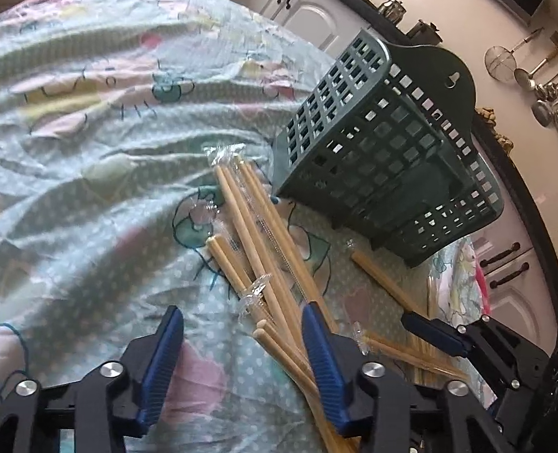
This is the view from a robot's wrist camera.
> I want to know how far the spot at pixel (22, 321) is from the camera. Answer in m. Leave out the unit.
0.074
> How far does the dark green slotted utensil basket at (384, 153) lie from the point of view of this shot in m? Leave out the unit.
0.176
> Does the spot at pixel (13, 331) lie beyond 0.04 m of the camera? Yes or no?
yes
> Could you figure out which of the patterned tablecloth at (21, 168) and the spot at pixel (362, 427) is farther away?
patterned tablecloth at (21, 168)
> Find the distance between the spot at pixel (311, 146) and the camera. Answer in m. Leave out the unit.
0.177
